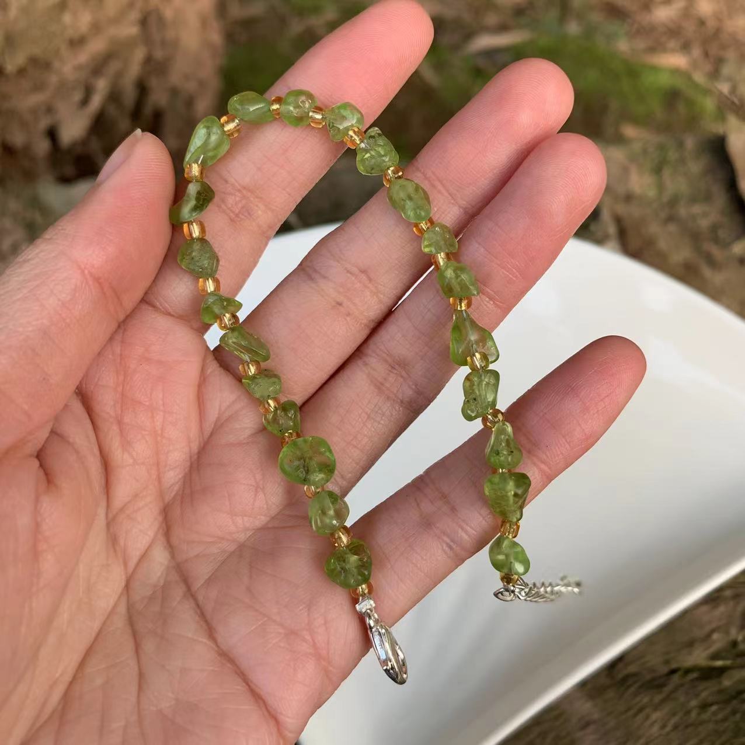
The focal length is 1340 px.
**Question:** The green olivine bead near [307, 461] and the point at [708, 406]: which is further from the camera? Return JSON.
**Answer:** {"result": "point at [708, 406]"}

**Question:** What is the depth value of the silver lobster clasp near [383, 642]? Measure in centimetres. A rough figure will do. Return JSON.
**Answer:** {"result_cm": 21}

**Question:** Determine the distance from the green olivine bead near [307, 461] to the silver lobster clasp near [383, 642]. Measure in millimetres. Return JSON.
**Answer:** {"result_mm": 31}

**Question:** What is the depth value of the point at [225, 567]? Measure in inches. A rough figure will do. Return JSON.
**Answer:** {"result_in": 8}

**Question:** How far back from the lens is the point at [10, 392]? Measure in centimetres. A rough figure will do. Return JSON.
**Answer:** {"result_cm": 20}

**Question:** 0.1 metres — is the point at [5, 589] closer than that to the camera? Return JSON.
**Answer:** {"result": false}

